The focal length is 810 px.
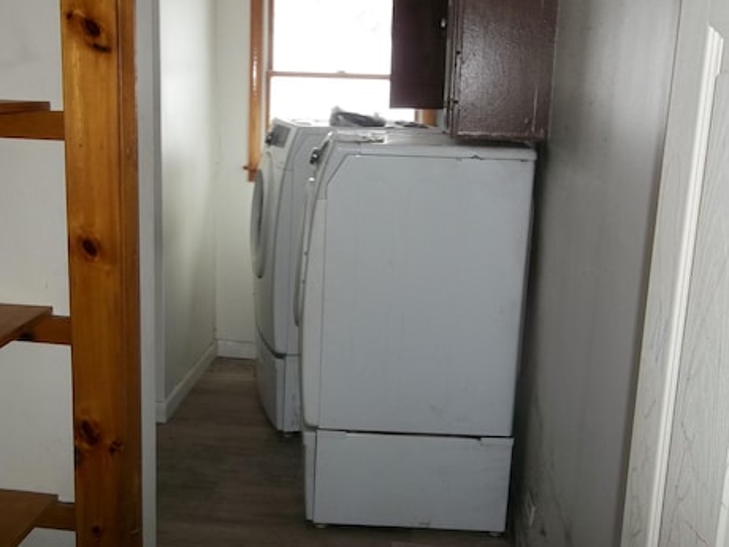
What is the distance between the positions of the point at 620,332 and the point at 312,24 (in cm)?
316

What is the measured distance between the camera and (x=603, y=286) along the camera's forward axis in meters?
1.73

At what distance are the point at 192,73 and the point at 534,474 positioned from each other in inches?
95.2

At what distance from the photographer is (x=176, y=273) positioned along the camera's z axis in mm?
3721

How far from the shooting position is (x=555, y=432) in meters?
2.21

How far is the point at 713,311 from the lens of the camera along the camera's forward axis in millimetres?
817

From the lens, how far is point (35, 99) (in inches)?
63.3

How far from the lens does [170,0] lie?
339 cm

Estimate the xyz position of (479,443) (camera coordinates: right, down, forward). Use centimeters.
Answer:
(38, 56, 271)

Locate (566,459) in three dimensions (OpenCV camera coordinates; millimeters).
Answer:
(498, 457, 2029)

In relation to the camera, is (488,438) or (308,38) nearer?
(488,438)

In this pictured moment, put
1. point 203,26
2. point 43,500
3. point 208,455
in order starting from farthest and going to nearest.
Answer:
1. point 203,26
2. point 208,455
3. point 43,500

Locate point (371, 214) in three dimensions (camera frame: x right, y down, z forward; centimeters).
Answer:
(2, -19, 257)

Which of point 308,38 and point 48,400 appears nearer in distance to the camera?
point 48,400

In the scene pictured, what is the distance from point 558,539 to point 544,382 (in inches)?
19.9

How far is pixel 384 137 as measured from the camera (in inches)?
108

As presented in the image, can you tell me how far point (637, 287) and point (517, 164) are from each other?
114cm

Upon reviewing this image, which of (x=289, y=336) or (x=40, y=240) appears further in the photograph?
(x=289, y=336)

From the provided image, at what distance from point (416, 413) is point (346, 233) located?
641 millimetres

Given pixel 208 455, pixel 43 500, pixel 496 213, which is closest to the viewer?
pixel 43 500

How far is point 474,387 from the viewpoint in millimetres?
2676

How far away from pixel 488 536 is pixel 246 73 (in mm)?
2630

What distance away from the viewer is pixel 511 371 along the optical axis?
2.66 meters
